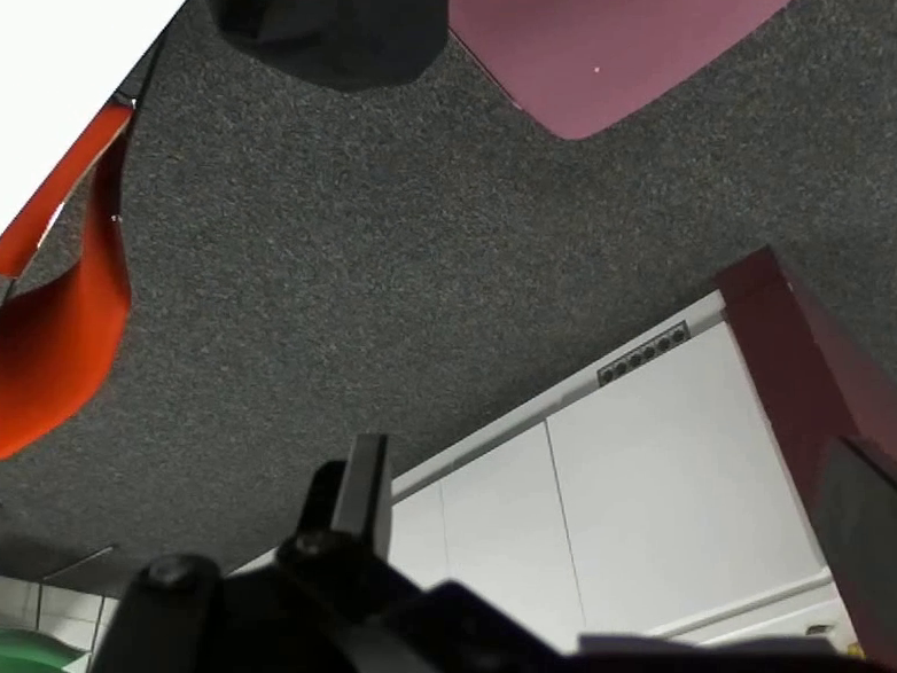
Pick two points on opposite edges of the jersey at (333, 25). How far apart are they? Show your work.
True size ≈ 19.7 cm
Edges: (216, 25), (447, 25)
Size in the image = 447 - 216 = 231 px
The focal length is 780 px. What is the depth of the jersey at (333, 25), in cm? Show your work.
Depth = focal length · true size / size in the image = 780 · 19.7 / 231 = 66.5 cm
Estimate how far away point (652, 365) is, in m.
2.20
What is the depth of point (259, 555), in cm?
329.4
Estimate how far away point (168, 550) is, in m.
3.17
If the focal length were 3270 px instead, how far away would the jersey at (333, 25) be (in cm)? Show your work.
Depth = focal length · true size / size in the image = 3270 · 19.7 / 231 = 278.9 cm
